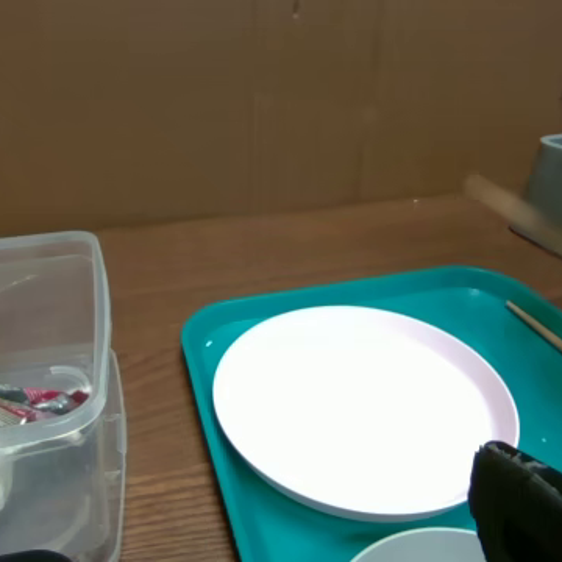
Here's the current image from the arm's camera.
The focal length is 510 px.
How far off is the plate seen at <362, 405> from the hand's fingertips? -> 0.260 m
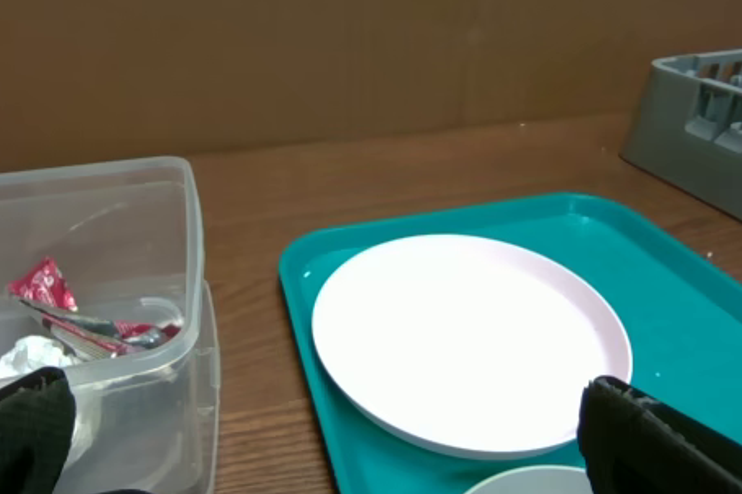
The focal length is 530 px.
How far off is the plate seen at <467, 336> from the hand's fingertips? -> 0.262 m
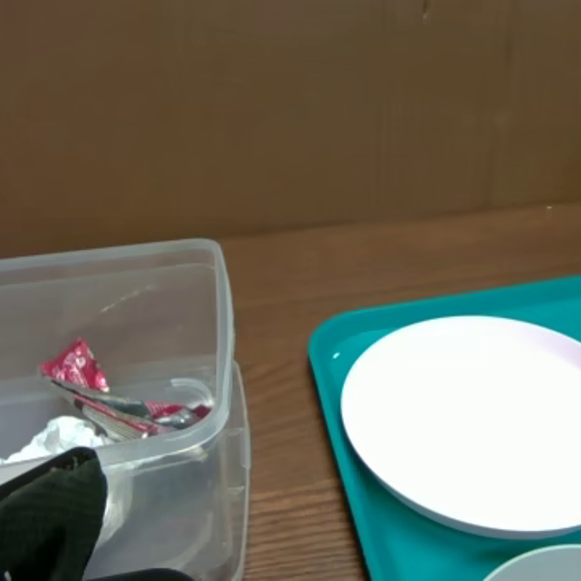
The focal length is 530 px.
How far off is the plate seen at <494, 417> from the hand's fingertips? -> 0.262 m
